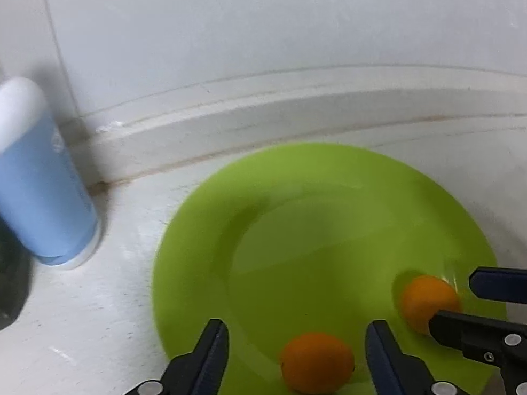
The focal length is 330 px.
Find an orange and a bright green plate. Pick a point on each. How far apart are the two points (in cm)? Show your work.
Orange: pixel (316, 364), depth ≈ 14.5 cm
Bright green plate: pixel (299, 239), depth ≈ 21.7 cm
Difference in the image plane ≈ 5.9 cm
Depth difference = 21.7 - 14.5 = 7.2 cm
Total distance = sqrt(difference in the image plane^2 + depth difference^2) = sqrt(5.9^2 + 7.2^2) = 9.3 cm
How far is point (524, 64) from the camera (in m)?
0.32
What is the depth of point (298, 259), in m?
0.21
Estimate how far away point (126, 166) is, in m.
0.24
